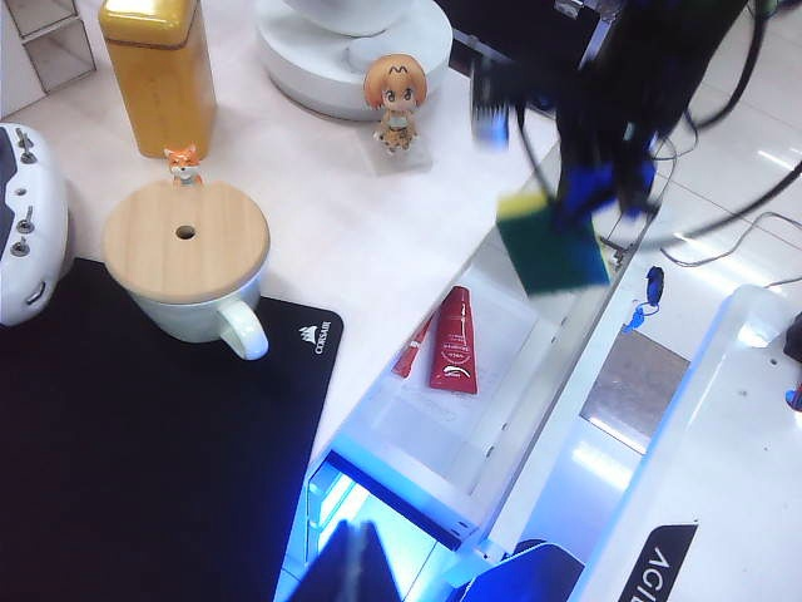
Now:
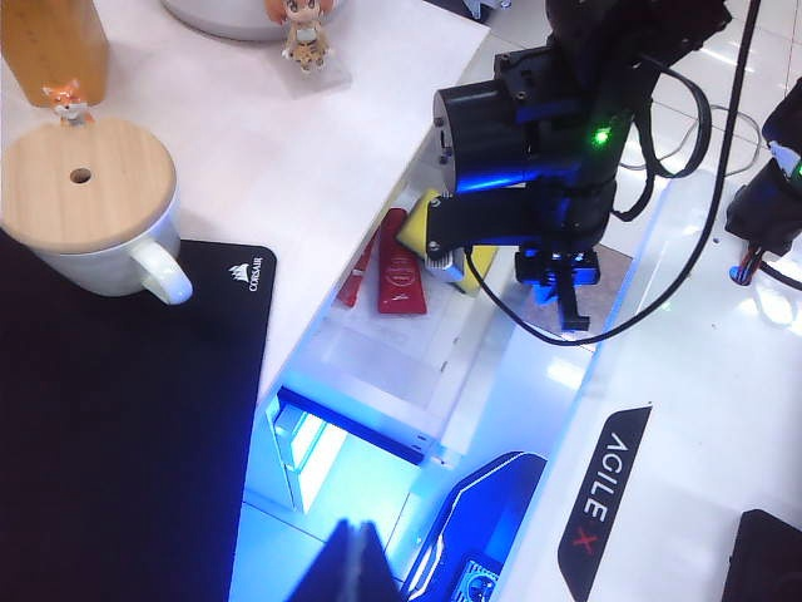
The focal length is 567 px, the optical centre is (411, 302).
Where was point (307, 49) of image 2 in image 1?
[396, 134]
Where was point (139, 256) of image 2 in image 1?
[226, 312]
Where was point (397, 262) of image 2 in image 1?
[454, 339]
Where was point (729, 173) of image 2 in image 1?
[782, 281]
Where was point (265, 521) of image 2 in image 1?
hidden
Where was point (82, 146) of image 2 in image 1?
[190, 205]
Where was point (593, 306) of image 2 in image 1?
[631, 398]
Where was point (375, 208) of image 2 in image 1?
[440, 288]
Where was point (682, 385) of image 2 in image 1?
[730, 507]
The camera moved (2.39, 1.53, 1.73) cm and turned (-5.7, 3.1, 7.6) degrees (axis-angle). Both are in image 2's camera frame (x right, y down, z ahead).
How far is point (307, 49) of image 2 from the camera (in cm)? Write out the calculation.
In image 1: (396, 134)
Lens distortion: small
Without the rotation = (396, 134) rotated by (5.7, -3.1, -7.6) degrees = (337, 76)
Shift in x = 337 - 307 = 30 px
Pixels from centre = 337 - 411 = -74 px
Depth = (focal length * move right - pixels from centre * move ahead) / shift = (567 * 2.39 - (-74) * 1.73) / 30 = (1355.13 - (-128.02)) / 30 = 1483.15 / 30 = 49.4 cm
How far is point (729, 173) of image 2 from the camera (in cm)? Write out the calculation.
In image 1: (782, 281)
Lens distortion: small
Without the rotation = (782, 281) rotated by (5.7, -3.1, -7.6) degrees = (735, 180)
Shift in y = 180 - 173 = 7 px, too small to triangulate
Estimated depth: about 155.6 cm
